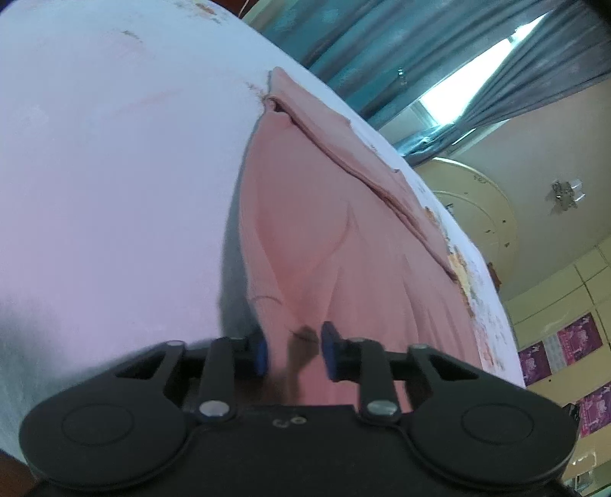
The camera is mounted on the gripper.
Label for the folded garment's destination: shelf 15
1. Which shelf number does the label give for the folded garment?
The label gives shelf 15.
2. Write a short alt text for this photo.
A black gripper reaches toward a pink garment laid out on a pale sheet, with curtains in the background.
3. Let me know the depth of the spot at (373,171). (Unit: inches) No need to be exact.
The spot at (373,171) sits about 18 in away.
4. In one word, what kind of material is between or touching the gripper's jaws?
Fabric
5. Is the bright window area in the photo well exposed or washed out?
The bright window area is washed out to white.
